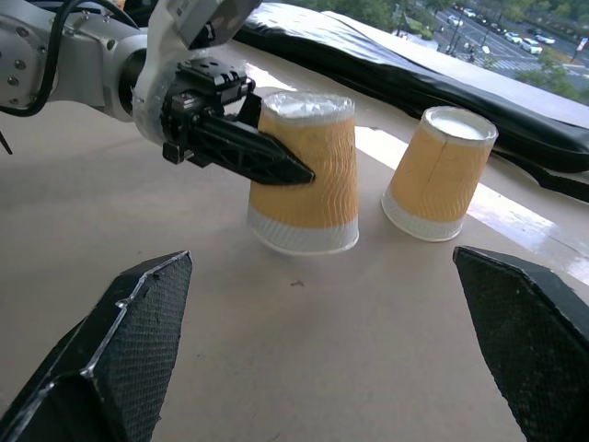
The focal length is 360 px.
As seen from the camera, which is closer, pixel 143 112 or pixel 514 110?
pixel 143 112

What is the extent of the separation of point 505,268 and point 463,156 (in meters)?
0.19

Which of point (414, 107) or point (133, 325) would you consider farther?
point (414, 107)

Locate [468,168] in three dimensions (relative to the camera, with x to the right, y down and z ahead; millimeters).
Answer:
(123, -36, 248)

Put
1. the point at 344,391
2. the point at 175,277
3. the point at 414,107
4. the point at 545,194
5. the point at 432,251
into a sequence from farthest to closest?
1. the point at 414,107
2. the point at 545,194
3. the point at 432,251
4. the point at 344,391
5. the point at 175,277

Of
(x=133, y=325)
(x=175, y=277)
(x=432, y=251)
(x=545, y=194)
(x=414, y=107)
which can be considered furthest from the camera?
(x=414, y=107)

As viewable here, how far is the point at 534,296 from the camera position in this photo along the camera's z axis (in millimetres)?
69

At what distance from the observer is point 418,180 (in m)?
0.27

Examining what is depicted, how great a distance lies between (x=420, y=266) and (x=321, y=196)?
4.07 inches

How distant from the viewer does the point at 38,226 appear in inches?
9.86

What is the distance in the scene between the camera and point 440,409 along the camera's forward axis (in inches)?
7.18

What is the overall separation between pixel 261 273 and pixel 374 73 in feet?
1.14

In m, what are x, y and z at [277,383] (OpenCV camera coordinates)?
(-0.006, 0.084, 0.187)

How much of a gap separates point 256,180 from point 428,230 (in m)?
0.15

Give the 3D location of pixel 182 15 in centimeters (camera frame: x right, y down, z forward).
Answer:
(-5.7, -11.0, 19.1)

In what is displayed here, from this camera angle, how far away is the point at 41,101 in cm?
23.0

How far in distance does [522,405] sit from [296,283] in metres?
0.17

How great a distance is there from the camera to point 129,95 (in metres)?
0.24

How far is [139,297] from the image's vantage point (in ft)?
0.23

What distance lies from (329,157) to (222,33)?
102 mm

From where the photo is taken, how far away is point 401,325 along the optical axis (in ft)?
0.72

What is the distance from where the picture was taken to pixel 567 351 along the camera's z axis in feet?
0.20
